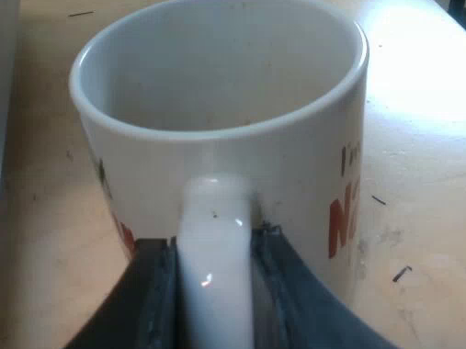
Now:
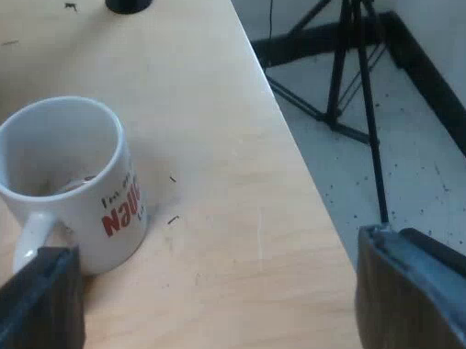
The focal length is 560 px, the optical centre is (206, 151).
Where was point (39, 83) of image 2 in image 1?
hidden
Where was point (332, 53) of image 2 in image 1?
hidden
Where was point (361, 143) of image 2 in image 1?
hidden
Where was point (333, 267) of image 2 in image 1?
out of view
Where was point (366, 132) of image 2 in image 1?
hidden
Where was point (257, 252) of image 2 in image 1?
out of view
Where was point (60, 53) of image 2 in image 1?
hidden
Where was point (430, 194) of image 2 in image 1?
out of view
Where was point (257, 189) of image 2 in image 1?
out of view
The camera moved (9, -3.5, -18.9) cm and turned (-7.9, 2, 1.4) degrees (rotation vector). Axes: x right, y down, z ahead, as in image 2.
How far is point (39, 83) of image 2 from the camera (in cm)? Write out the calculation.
Same point in image 1: hidden, so can't triangulate
Estimated depth ~ 50.7 cm
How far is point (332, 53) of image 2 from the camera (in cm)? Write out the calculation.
Same point in image 1: hidden, so can't triangulate
Estimated depth ~ 155.3 cm
